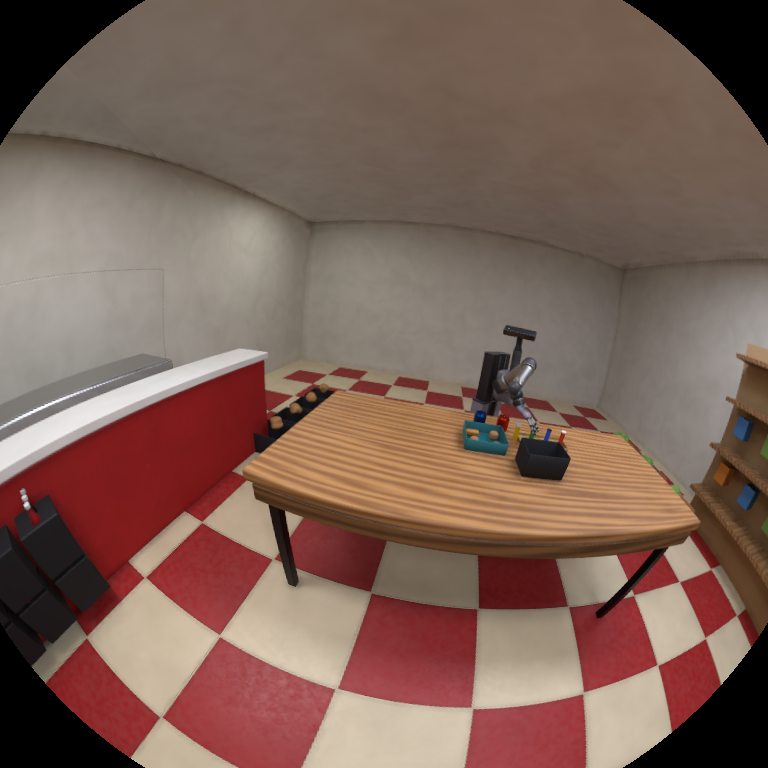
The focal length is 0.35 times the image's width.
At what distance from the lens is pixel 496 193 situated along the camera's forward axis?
2.58 meters

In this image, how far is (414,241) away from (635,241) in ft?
12.57

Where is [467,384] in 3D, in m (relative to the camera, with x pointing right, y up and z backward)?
(1.628, -0.010, -5.149)

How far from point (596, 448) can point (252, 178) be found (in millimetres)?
4370

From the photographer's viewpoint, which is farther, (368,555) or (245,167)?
(245,167)

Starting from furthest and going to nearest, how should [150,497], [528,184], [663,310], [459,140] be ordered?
[663,310], [528,184], [459,140], [150,497]

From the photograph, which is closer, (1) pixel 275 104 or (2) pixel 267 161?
(1) pixel 275 104

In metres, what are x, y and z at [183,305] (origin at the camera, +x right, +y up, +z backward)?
(-2.365, 0.926, -2.517)

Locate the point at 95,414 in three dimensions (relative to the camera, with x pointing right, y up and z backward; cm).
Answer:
(-145.1, -15.3, -80.9)

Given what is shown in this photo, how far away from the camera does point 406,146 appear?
6.135ft

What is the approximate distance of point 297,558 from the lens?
52.37 inches

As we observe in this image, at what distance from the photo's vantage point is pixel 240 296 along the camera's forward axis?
3503 millimetres

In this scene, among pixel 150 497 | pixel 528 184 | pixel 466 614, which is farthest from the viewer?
pixel 528 184

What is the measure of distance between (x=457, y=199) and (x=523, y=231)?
1.54 m

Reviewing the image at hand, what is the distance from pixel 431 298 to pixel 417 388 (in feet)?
5.61

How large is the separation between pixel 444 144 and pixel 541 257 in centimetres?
338.6

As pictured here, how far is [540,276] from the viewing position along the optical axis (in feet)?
13.89

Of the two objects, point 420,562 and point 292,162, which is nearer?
point 420,562

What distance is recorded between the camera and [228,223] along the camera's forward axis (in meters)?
2.82

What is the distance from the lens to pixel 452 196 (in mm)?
2984

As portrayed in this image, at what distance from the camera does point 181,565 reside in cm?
102.8

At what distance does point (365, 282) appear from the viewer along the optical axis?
502.4 centimetres

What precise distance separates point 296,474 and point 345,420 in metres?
0.48
